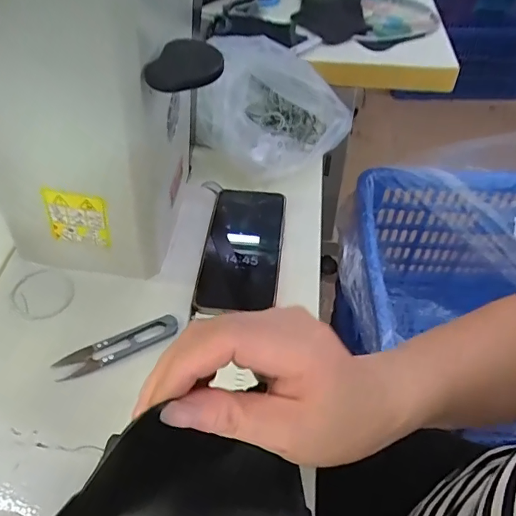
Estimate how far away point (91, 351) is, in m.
0.384
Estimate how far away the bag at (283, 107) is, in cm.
55.4
